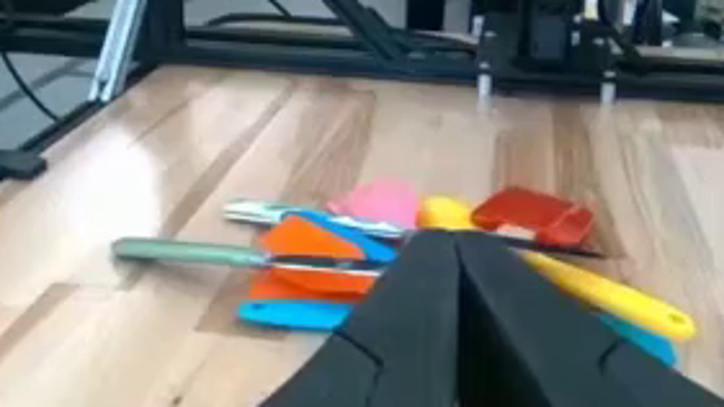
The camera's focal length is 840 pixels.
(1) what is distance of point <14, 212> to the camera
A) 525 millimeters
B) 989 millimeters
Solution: A) 525 millimeters
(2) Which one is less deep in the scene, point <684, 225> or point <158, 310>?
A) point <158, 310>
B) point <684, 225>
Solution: A) point <158, 310>
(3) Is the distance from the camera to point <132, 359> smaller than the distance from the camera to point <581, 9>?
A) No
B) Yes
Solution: B) Yes
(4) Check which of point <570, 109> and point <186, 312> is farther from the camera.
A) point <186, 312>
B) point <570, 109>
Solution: B) point <570, 109>
